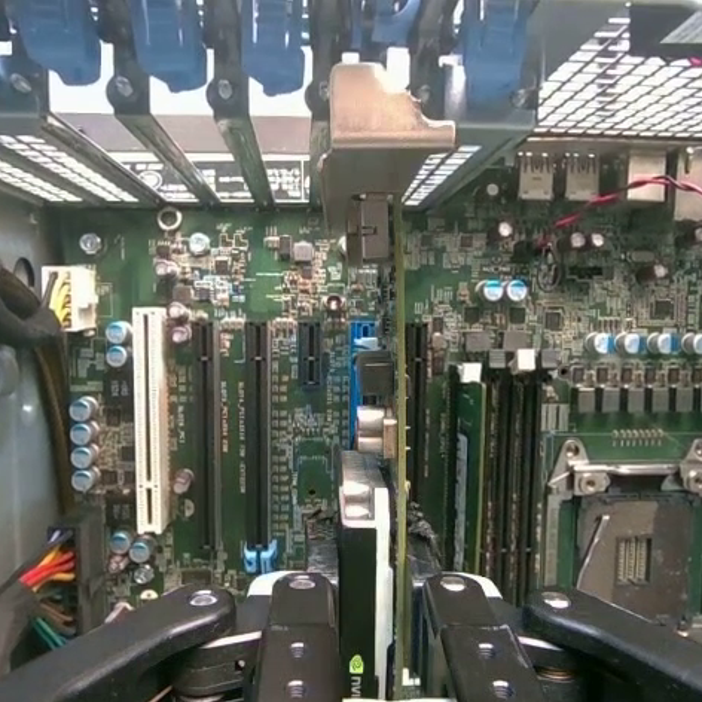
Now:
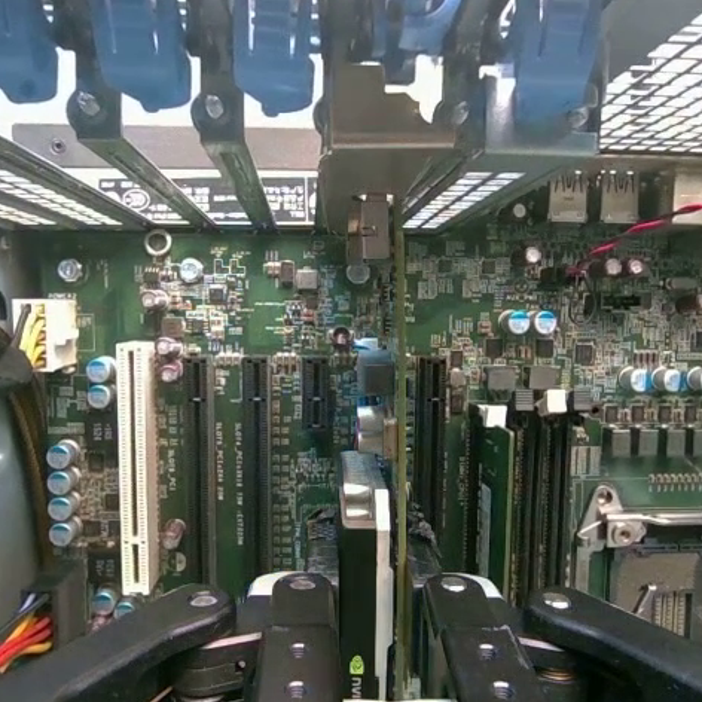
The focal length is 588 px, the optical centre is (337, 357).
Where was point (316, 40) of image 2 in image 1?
[306, 35]
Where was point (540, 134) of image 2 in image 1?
[488, 111]
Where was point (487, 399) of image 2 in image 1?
[465, 360]
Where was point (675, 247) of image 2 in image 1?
[636, 224]
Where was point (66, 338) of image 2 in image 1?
[88, 302]
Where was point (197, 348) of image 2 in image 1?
[204, 314]
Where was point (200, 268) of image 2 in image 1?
[207, 242]
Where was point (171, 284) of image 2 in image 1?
[181, 257]
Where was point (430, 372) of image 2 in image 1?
[413, 335]
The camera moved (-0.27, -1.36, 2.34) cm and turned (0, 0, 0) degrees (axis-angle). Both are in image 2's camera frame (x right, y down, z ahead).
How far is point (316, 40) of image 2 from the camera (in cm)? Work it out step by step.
In image 1: (306, 35)
Lens distortion: small
With the camera's turn undone = (306, 35) rotated by (0, 0, 0) degrees = (306, 35)
Parallax in x = 306 − 316 = -10 px
Pixels from centre = 306 − 337 = -31 px
Depth = (focal length × move right − pixels from centre × move ahead) ÷ parallax = (588 × (-0.27) − (-31) × 2.34) ÷ (-10) = (-158.76 − (-72.54)) ÷ (-10) = -86.22 ÷ (-10) = 8.6 cm
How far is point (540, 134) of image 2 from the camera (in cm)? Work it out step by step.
In image 1: (488, 111)
Lens distortion: small
With the camera's turn undone = (488, 111) rotated by (0, 0, 0) degrees = (488, 111)
Parallax in x = 488 − 540 = -52 px
Pixels from centre = 488 − 337 = 151 px
Depth = (focal length × move right − pixels from centre × move ahead) ÷ parallax = (588 × (-0.27) − 151 × 2.34) ÷ (-52) = (-158.76 − 353.34) ÷ (-52) = -512.1 ÷ (-52) = 9.8 cm
